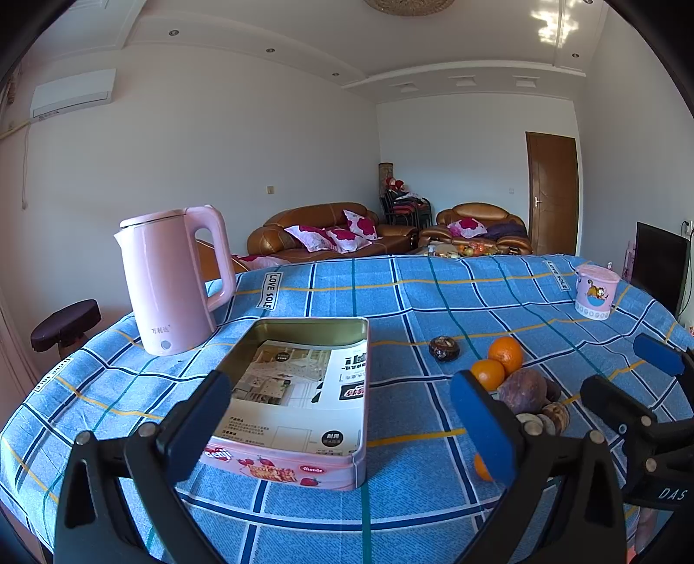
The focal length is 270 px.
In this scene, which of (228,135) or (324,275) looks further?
(228,135)

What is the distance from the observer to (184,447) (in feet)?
0.21

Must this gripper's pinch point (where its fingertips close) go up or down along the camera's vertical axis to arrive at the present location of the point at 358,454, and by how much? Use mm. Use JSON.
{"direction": "down", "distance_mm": 66}

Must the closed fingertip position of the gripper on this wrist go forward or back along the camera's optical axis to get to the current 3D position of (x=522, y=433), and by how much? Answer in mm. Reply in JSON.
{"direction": "back", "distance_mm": 70}

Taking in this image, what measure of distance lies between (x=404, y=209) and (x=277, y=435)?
4021 mm

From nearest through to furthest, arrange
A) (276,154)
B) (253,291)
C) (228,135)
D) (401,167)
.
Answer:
(253,291) < (228,135) < (276,154) < (401,167)

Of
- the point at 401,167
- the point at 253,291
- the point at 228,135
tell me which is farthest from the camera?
the point at 401,167

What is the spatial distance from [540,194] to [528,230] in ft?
2.09

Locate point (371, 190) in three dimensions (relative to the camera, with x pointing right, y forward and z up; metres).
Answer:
(0.550, 4.216, 1.802)

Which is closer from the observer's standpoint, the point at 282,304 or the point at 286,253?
the point at 282,304

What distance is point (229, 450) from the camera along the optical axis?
0.16 m

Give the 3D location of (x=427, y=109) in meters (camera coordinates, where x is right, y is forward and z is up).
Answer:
(1.500, 3.534, 3.206)

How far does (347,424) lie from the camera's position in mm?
224

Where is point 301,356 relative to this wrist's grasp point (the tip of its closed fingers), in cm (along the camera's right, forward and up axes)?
(-4.8, 20.4, -4.2)

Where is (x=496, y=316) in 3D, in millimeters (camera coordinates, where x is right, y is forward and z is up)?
(259, 383, -32)

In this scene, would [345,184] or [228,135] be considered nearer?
[228,135]

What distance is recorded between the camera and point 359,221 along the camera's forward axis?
3.23 metres

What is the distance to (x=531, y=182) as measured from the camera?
3.07 metres

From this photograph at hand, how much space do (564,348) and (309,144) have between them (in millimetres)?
3470

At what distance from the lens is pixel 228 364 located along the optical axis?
264 millimetres

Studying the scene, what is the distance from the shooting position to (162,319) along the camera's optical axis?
1.097ft

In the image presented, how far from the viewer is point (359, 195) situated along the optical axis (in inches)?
156.42

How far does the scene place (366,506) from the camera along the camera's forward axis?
5.73 inches

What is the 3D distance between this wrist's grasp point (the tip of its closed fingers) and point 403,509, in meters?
0.12

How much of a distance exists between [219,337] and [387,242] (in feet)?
9.42

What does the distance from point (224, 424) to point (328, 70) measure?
4066mm

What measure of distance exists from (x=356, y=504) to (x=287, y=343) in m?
0.24
